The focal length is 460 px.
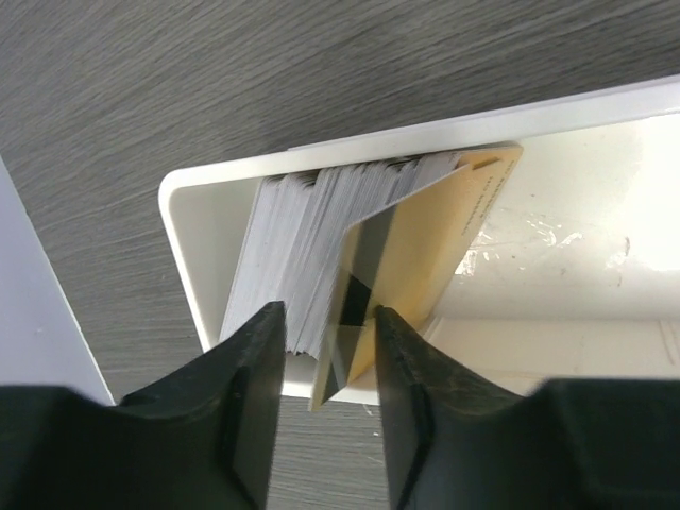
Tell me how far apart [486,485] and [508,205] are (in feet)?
0.489

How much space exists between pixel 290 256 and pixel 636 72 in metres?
0.133

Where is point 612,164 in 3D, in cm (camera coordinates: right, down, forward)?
(9.7, -3.2, 16.3)

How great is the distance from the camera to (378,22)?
0.185 metres

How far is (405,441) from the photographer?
8.4 centimetres

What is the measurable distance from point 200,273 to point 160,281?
129 millimetres

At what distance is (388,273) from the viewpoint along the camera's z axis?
136 mm

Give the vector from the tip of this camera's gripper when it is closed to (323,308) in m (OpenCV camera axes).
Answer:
(-0.001, 0.001, 0.017)

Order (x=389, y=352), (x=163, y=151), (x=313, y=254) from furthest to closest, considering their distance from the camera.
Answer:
(x=163, y=151) → (x=313, y=254) → (x=389, y=352)

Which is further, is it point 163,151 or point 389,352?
point 163,151

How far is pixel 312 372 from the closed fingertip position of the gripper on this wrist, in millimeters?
45

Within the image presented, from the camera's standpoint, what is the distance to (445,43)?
0.176 metres

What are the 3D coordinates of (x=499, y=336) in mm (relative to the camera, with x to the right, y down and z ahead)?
(65, 33, 188)

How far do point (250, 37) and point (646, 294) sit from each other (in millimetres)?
199

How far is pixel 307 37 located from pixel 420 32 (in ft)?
0.167

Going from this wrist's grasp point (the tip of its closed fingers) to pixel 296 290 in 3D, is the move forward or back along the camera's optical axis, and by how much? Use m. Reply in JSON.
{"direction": "forward", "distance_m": 0.021}

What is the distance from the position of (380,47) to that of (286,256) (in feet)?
0.312

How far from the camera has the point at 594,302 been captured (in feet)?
0.592

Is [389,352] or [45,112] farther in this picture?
[45,112]

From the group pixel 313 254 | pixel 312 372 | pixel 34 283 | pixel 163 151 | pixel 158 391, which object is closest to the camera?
pixel 158 391

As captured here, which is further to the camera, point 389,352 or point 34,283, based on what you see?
point 34,283

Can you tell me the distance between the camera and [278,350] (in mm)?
135

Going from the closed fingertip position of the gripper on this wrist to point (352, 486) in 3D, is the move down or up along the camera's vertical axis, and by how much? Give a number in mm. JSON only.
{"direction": "down", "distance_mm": 125}

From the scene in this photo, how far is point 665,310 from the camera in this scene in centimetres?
17.0

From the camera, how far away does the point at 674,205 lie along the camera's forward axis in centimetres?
15.8

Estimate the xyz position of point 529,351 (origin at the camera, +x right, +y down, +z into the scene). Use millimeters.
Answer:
(72, 37, 174)

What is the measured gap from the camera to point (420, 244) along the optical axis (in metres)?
0.142
